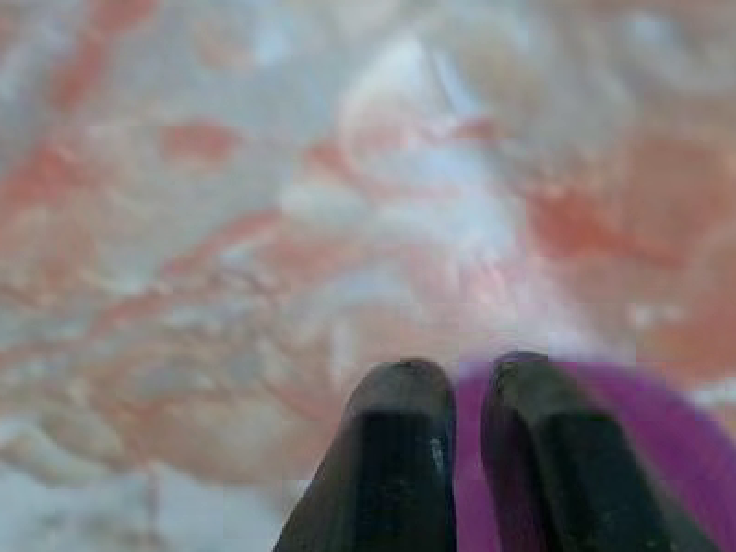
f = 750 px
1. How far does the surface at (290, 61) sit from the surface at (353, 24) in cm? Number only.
2.8
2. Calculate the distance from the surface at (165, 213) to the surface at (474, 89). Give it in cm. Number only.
11.5
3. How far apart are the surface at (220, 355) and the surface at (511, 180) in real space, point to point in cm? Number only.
11.0
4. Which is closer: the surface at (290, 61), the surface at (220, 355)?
surface at (220, 355)
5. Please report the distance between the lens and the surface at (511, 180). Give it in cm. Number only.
25.0
